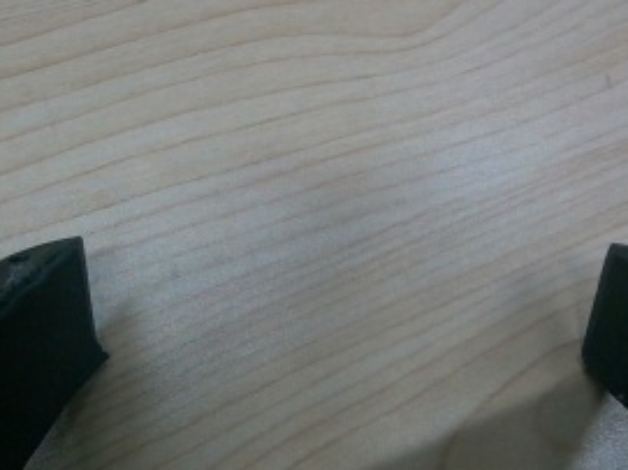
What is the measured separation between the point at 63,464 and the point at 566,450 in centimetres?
8.8

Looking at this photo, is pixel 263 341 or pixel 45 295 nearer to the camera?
pixel 45 295

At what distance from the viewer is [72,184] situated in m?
0.109

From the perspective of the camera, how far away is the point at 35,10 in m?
0.131

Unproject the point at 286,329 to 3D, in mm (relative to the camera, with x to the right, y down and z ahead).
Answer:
(-6, 18, 97)

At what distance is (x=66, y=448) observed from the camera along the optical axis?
0.086 meters

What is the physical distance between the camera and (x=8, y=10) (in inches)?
5.14

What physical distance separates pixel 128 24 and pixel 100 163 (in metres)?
0.043

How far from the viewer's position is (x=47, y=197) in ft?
0.351

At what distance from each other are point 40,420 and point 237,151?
0.068 meters

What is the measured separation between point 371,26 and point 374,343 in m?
0.083

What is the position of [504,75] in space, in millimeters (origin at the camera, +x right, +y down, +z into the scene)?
(47, -40, 127)

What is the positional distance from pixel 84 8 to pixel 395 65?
0.084 metres

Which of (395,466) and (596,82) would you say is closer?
(395,466)

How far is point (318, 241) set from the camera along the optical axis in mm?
105

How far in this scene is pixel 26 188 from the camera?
0.108 metres

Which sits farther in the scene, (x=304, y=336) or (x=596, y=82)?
(x=596, y=82)

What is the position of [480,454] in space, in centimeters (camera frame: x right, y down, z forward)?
(2.9, 3.9, 8.9)

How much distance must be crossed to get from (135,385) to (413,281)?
0.057 metres

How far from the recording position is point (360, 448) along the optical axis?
3.47 inches

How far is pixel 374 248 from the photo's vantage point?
0.105m

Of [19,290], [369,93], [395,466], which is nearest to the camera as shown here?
[19,290]

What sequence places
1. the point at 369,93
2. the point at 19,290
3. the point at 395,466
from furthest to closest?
the point at 369,93
the point at 395,466
the point at 19,290
